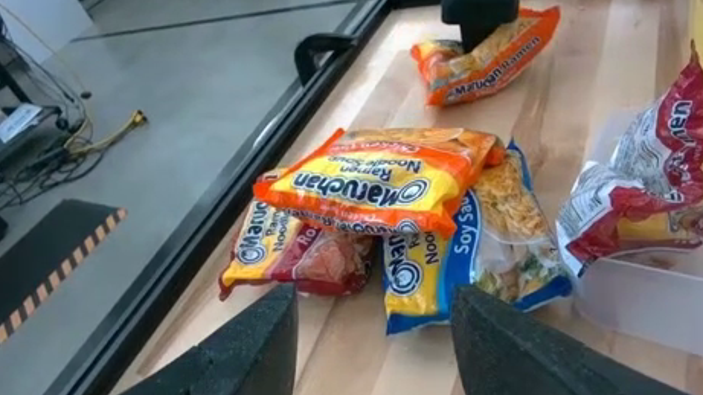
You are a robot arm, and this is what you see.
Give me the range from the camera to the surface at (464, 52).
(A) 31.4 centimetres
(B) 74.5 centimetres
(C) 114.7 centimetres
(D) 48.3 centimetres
(D)
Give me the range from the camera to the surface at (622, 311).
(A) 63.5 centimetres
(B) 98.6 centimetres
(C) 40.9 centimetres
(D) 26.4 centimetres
(D)
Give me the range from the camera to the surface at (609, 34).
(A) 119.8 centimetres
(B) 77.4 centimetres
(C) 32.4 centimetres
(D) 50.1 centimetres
(D)
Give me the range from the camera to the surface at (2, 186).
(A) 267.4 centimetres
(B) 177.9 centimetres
(A)
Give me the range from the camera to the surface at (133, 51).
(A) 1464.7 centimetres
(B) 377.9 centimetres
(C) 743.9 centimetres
(B)
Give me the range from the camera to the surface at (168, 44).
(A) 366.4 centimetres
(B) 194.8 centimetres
(A)
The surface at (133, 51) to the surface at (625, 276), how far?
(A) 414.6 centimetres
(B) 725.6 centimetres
(A)
